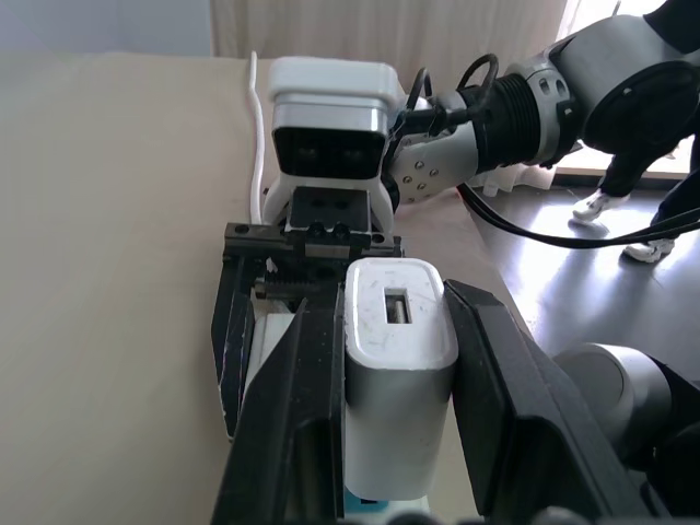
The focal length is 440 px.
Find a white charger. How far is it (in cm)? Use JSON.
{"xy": [396, 362], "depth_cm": 7.7}
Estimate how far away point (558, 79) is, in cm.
25.3
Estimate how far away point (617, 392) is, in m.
0.32
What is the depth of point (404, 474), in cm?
9.7
